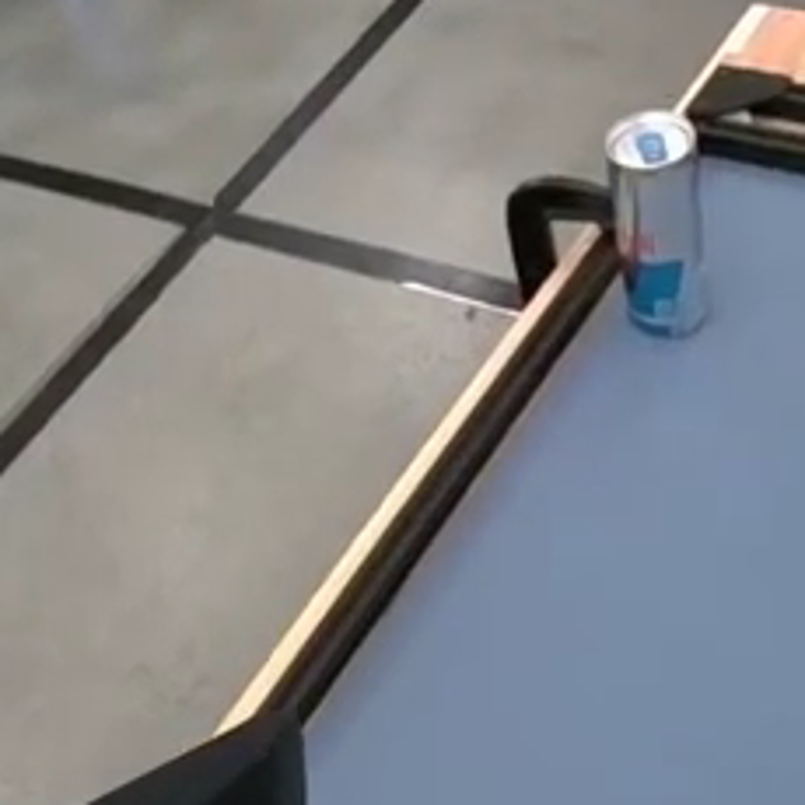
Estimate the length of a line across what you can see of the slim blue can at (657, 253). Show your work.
Real span ≈ 13.8 cm
Edge pixels: (650, 113), (662, 333)
Apparent span = √((662 − 650)² + (333 − 113)²) = 220 px
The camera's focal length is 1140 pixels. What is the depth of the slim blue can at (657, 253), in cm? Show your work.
Depth = focal length × real span ÷ apparent span = 1140 × 13.8 ÷ 220 = 71.5 cm
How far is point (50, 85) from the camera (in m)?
2.814
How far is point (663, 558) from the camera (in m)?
0.649
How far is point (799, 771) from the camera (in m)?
0.564
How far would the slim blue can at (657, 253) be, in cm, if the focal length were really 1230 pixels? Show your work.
Depth = focal length × real span ÷ apparent span = 1230 × 13.8 ÷ 220 = 77.2 cm
